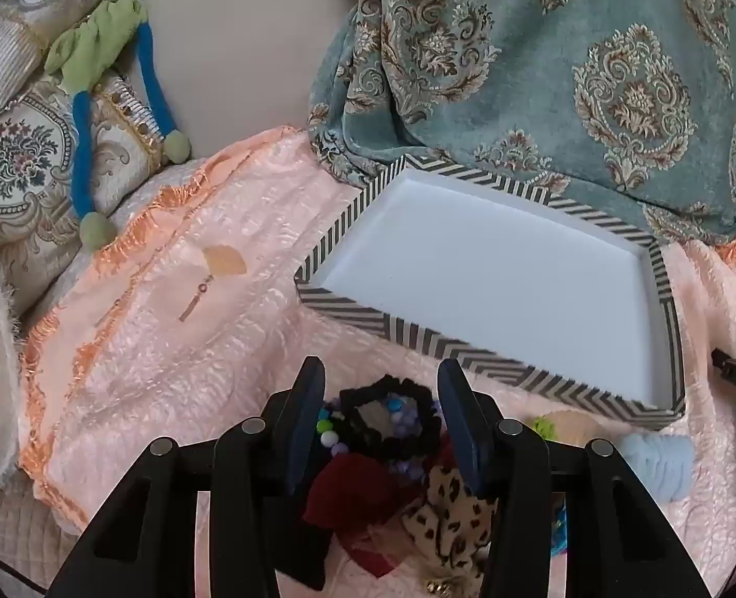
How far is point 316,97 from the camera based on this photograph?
37.2cm

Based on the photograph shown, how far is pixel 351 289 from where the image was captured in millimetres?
272

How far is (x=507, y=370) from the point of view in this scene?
193 mm

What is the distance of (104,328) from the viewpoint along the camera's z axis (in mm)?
261

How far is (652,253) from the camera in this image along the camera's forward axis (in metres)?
0.25

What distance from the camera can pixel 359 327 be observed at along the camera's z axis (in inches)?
9.64

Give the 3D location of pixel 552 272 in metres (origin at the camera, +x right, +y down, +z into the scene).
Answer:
(0.178, -0.025, 0.271)

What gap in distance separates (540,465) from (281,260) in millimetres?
288

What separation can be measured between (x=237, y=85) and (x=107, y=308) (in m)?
0.44

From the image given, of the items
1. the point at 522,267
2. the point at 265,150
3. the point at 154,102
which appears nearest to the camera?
the point at 522,267

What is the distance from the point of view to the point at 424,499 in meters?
0.13

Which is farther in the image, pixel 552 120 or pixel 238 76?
pixel 238 76

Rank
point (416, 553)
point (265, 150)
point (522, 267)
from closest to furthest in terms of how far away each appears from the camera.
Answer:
point (416, 553), point (522, 267), point (265, 150)

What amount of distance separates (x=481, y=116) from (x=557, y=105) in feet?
0.36

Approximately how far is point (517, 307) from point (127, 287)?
15.90 inches

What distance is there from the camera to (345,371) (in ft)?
0.74

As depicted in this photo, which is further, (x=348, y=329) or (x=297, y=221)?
(x=297, y=221)

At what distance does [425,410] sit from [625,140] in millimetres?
438

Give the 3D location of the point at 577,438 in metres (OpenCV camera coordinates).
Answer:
(0.147, 0.100, 0.176)

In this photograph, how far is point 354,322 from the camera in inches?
9.61

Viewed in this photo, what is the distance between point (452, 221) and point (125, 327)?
362 mm

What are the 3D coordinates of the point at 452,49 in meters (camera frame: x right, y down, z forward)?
(0.112, -0.338, 0.325)

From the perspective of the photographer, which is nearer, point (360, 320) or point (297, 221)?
point (360, 320)
